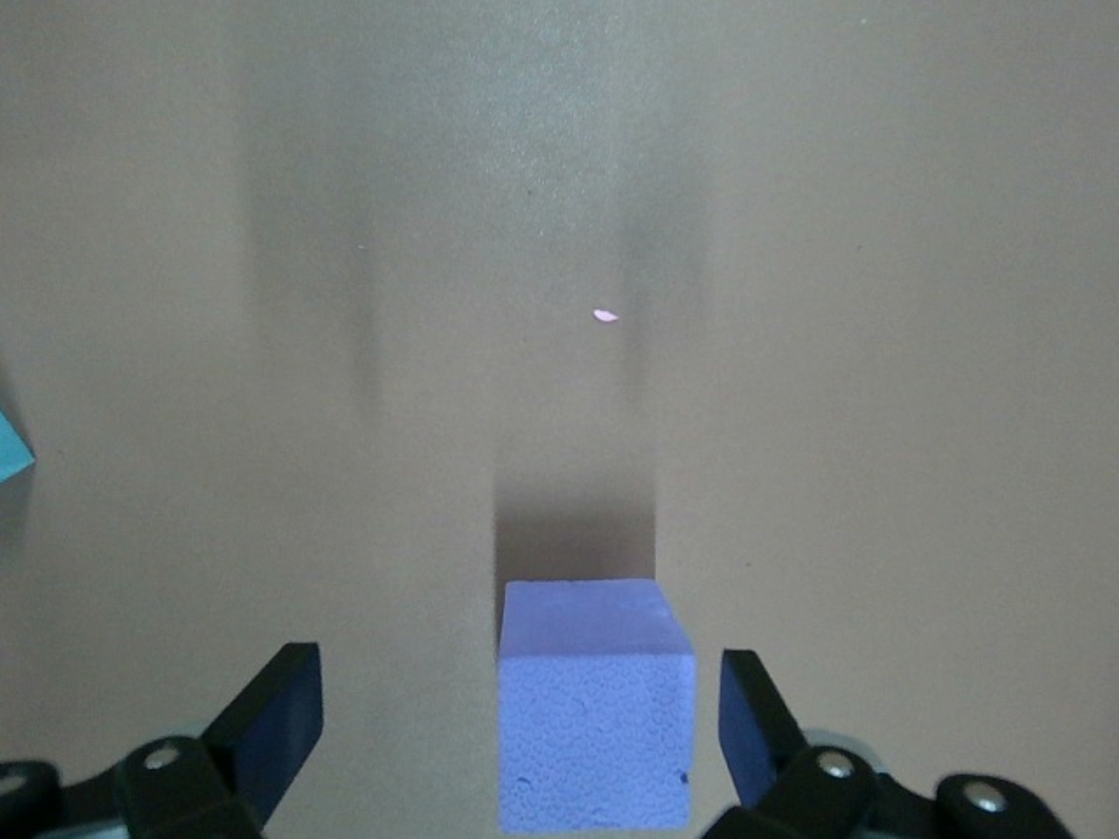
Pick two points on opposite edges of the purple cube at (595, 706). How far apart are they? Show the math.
Physical span ≈ 5.9 cm
Opposite edges: (499, 706), (695, 706)
Apparent span = 695 - 499 = 196 px
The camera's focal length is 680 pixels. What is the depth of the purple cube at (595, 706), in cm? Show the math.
Distance = focal length · physical span / apparent span = 680 · 5.9 / 196 = 20.5 cm
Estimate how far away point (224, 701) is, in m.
0.260
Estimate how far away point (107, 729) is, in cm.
25.8
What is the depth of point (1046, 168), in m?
0.253
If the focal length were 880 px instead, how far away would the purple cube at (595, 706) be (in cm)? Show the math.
Distance = focal length · physical span / apparent span = 880 · 5.9 / 196 = 26.5 cm
